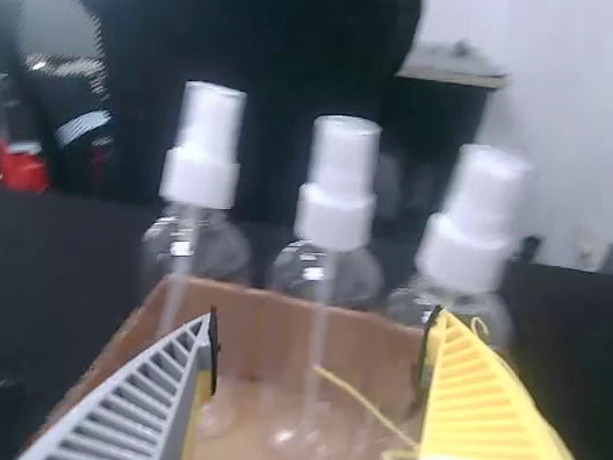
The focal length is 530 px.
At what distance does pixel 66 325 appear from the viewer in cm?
29.0

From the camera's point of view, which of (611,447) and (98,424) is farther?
(611,447)

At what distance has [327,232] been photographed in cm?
18.4

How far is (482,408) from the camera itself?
96mm

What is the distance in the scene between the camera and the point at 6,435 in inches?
8.75

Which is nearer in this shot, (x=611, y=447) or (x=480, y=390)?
(x=480, y=390)

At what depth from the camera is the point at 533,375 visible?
0.318 metres

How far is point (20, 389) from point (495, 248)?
0.222 meters

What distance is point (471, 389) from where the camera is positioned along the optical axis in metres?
0.101

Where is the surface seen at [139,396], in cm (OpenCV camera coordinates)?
(-3.0, 3.0, 9.3)

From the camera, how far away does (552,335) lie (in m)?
0.359

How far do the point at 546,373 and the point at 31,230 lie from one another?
0.354 m

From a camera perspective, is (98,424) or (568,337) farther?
(568,337)

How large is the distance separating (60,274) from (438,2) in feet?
4.988

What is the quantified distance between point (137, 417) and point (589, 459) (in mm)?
257

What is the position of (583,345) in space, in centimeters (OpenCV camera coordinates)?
(17.8, 7.5, 35.4)

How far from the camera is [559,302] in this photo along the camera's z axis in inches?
15.60

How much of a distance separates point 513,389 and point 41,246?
34.0 centimetres

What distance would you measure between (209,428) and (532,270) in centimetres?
30.3

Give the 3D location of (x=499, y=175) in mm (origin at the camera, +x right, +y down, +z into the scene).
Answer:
(52, -15, 148)

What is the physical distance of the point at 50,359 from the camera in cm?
26.6
